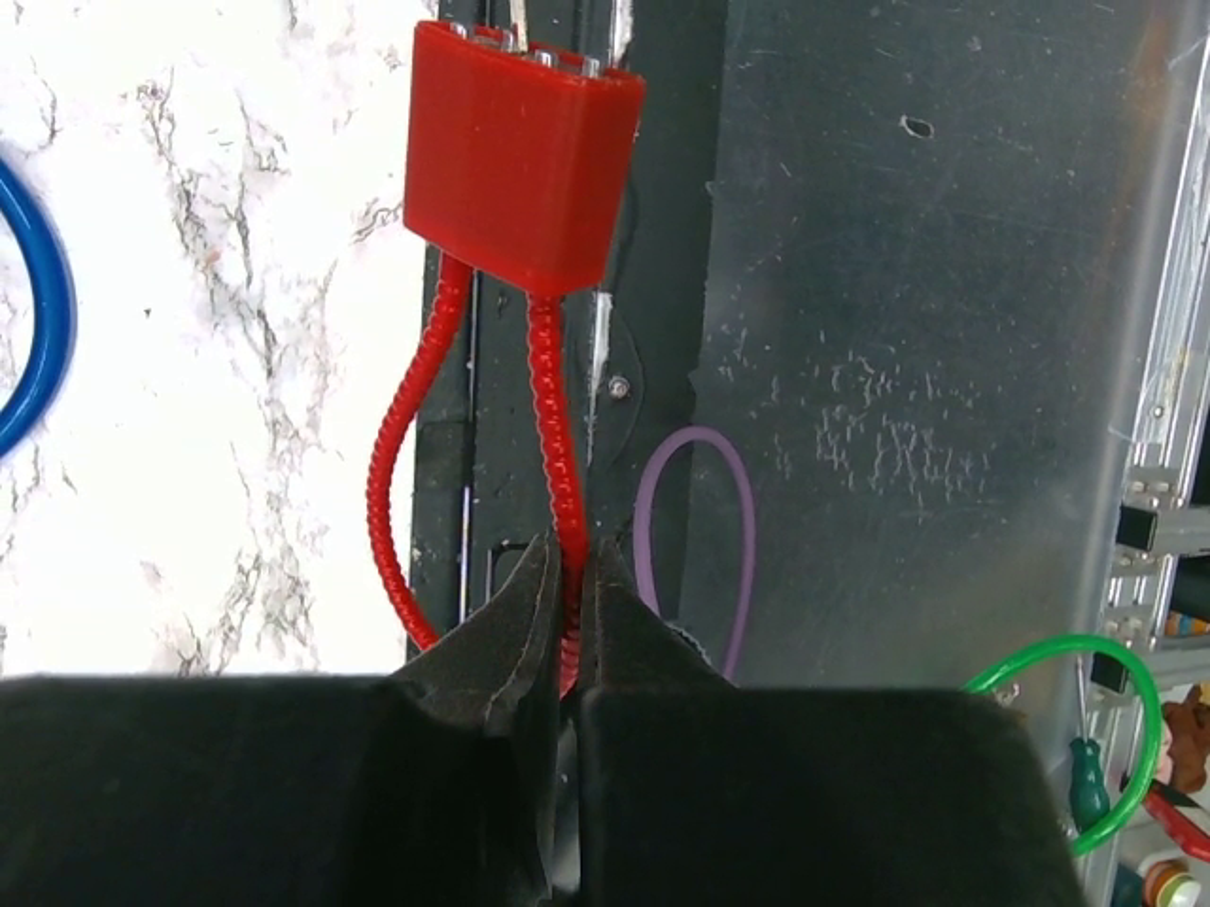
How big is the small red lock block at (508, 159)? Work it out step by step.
True span ≈ 3.0 cm
Edge pixels: (484, 269), (533, 46)
Apparent span = √((533 - 484)² + (269 - 46)²) = 228 px
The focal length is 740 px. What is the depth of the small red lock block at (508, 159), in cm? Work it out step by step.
Depth = focal length · true span / apparent span = 740 · 3.0 / 228 = 9.7 cm
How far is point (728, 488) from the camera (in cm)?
43.3
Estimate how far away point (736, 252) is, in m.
0.409
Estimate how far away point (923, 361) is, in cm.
47.2
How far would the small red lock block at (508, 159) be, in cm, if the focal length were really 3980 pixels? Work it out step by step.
Depth = focal length · true span / apparent span = 3980 · 3.0 / 228 = 52.4 cm
